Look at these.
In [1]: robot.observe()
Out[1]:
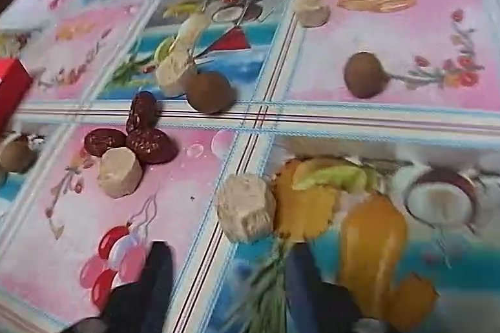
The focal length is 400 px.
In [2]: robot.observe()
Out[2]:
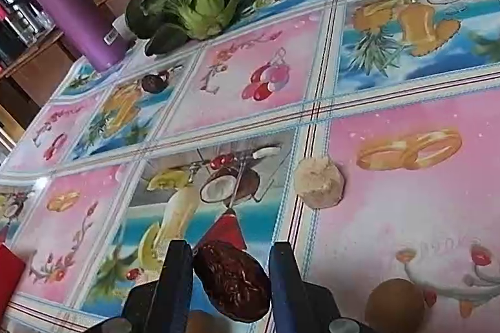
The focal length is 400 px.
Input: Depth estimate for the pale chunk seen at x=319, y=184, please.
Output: ~17.9 centimeters.
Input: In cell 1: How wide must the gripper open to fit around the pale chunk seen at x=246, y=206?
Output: ~2.5 centimeters.
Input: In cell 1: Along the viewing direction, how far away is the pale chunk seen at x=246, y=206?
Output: ~16.4 centimeters.
